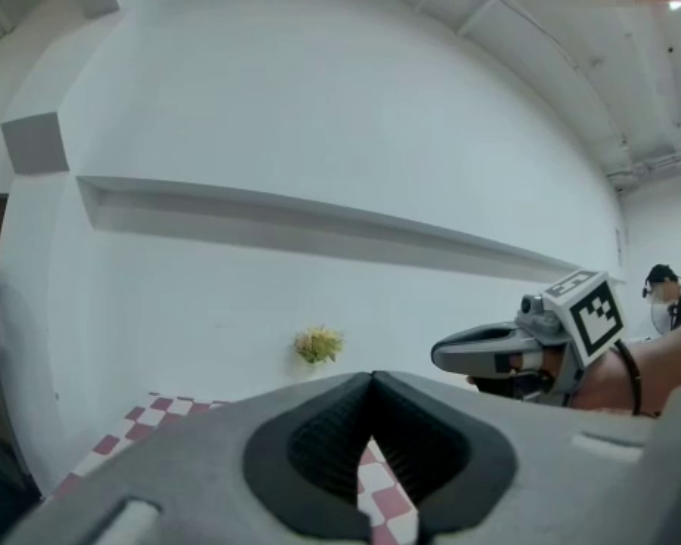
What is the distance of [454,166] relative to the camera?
854mm

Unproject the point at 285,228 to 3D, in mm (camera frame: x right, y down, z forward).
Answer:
(-205, -164, 820)

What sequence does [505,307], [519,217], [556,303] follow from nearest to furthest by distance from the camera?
[556,303]
[519,217]
[505,307]

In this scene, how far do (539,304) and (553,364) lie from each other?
6.4 centimetres

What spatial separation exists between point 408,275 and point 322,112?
73.6 cm

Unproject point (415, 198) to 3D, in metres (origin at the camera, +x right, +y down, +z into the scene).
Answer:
(0.282, -0.283, 0.788)

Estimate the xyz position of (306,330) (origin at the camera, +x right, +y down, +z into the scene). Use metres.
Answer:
(-0.129, 0.215, 0.826)

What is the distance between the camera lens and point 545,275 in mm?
1237

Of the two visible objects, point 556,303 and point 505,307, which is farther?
point 505,307

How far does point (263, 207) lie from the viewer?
797 millimetres

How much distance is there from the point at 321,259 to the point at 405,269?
14.44 inches

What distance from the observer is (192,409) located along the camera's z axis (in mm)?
642

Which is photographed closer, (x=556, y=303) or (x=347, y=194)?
(x=556, y=303)

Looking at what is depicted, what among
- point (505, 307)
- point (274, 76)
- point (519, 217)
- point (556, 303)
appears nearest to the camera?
point (556, 303)

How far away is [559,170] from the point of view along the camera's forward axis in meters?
1.186

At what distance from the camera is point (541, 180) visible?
107.5 cm

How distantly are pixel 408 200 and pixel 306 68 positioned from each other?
26.53 inches

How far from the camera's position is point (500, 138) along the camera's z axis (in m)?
0.972

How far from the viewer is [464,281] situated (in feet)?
3.340

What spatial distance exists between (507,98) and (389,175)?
133.2 centimetres

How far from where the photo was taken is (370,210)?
2.419 feet

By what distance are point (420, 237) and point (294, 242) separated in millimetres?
551
